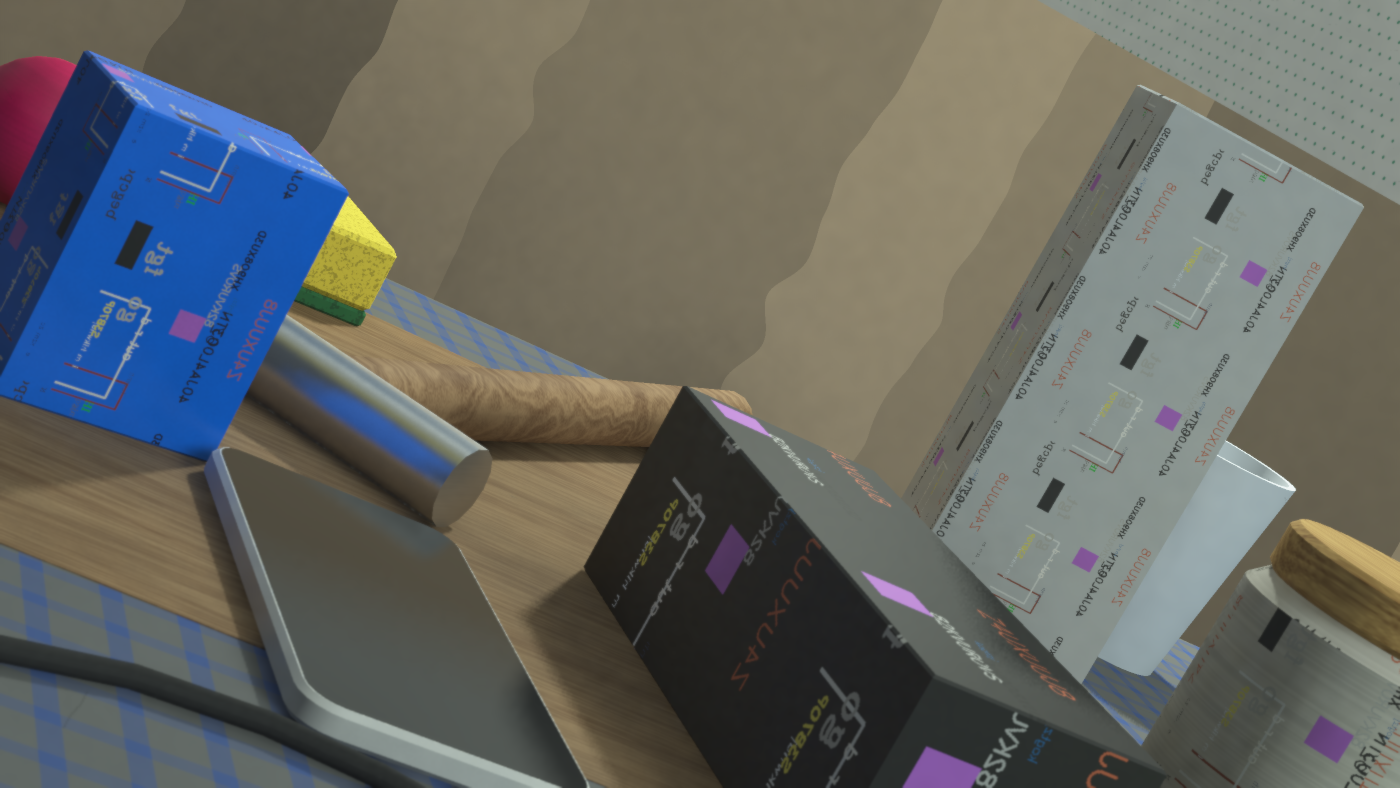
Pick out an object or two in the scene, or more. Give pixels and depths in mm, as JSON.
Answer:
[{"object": "hammer", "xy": [475, 401], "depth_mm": 844}]

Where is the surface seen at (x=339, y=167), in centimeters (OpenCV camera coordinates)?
(-17.8, -11.2, 128.2)

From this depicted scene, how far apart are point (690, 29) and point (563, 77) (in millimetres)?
69

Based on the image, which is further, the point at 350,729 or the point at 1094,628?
the point at 1094,628

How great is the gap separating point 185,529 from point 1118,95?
842 mm

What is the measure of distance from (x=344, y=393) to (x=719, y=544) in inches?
4.87

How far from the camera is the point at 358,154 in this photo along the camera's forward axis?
1.282 m

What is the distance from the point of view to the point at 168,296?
678mm

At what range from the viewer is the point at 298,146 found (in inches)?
28.12

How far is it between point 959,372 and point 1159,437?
551 millimetres

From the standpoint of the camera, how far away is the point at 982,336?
4.631 ft

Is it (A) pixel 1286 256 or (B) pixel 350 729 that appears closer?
(B) pixel 350 729

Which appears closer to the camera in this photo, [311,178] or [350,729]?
[350,729]

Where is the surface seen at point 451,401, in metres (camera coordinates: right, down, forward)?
(-0.079, 0.002, 0.829)

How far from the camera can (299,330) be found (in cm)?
78.1

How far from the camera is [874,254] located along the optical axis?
137.8 cm

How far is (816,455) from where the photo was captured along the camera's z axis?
0.791 metres

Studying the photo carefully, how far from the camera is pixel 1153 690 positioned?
3.545 feet
